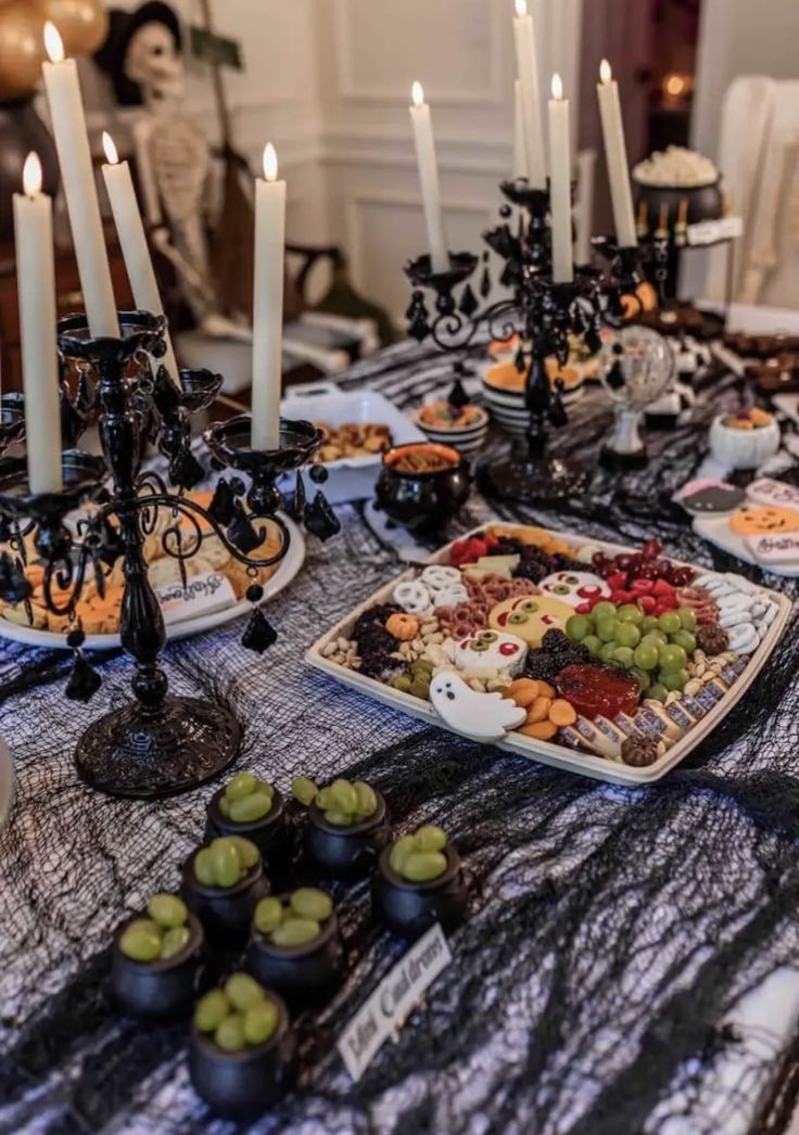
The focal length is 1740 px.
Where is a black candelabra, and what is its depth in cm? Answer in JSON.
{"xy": [530, 326], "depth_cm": 160.9}
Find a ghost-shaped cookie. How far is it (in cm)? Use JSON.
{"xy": [473, 709], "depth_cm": 122.9}
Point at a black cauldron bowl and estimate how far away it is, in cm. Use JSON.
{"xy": [244, 1070], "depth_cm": 95.5}
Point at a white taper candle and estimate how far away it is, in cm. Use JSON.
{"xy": [39, 328], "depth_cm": 100.3}
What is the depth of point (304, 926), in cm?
101.5
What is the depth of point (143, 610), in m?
1.200
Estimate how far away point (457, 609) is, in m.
1.366
